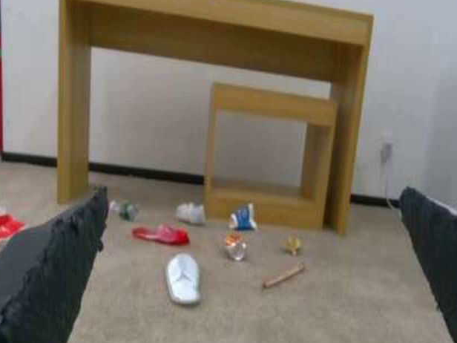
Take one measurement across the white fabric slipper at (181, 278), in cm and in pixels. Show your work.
Physical span ≈ 9.7 cm
Opposite edges: (167, 279), (199, 278)
Span in the image = √((199 - 167)² + (279 - 278)²) = 32 px
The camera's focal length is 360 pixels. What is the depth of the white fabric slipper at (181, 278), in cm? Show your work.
Distance = focal length · physical span / span in the image = 360 · 9.7 / 32 = 109.1 cm
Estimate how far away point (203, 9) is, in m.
1.52
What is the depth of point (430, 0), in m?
2.21
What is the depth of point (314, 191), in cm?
178.6
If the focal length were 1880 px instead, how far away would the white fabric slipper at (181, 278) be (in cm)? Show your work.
Distance = focal length · physical span / span in the image = 1880 · 9.7 / 32 = 569.9 cm
